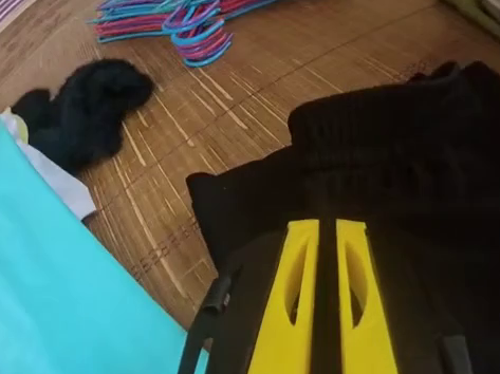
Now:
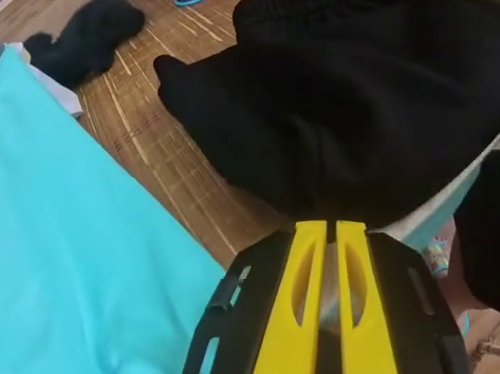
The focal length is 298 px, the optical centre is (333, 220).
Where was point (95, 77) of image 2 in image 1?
[104, 161]
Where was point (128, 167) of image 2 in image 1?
[163, 297]
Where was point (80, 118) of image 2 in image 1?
[93, 223]
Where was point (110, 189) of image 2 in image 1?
[150, 332]
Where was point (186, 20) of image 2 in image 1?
[201, 91]
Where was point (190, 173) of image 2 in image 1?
hidden
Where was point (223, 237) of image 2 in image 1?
out of view
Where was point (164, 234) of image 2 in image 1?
out of view
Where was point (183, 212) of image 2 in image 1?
hidden
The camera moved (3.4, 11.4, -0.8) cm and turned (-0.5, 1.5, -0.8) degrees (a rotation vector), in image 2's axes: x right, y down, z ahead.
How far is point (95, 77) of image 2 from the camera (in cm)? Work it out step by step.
Match in image 1: (104, 161)
Lens distortion: too large to triangulate
Depth ≈ 29.9 cm
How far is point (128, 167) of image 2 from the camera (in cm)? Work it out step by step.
Match in image 1: (163, 297)
Lens distortion: too large to triangulate
Depth ≈ 23.7 cm
